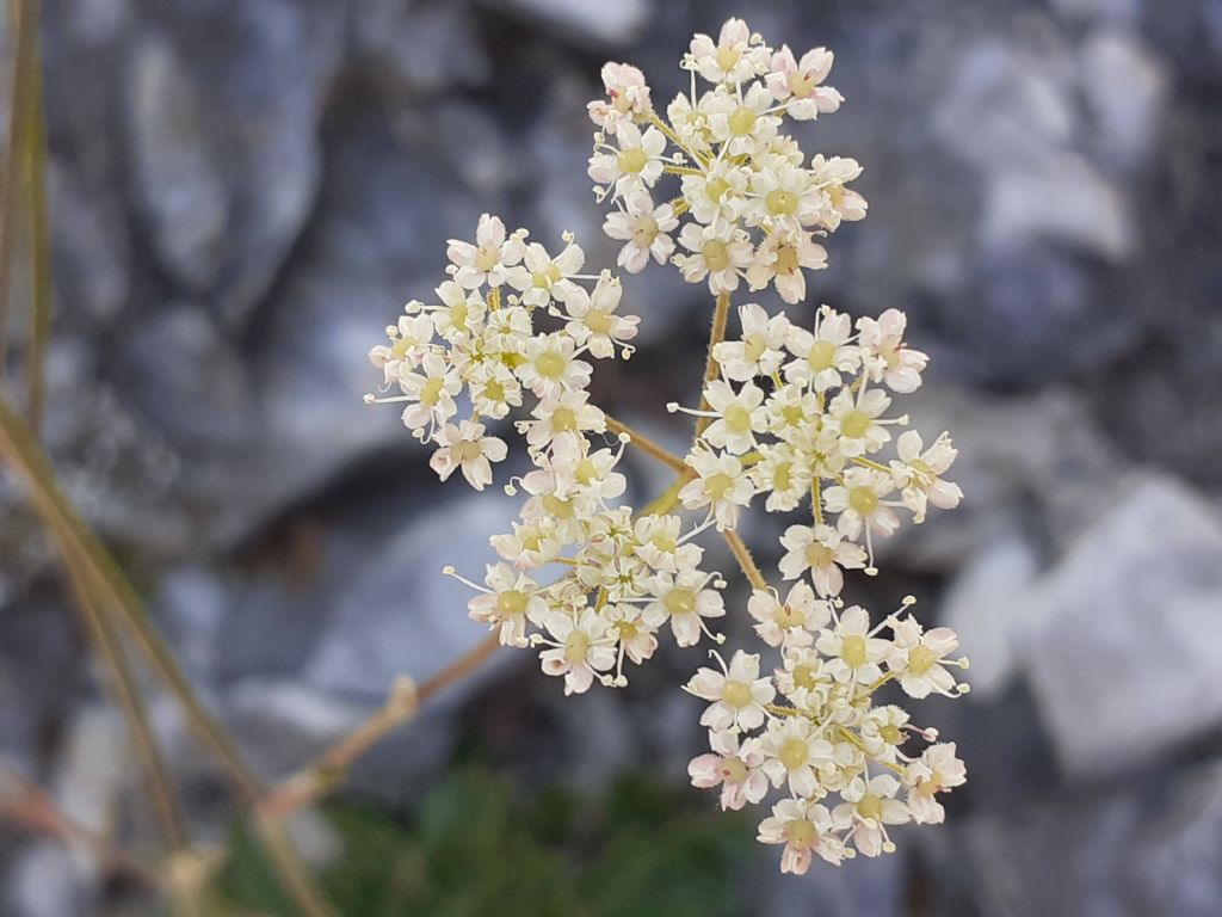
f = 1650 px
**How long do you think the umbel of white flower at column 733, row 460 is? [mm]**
About 29 millimeters

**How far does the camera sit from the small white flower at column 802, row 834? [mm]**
About 59 millimeters

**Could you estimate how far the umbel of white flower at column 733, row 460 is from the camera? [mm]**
About 58 millimeters

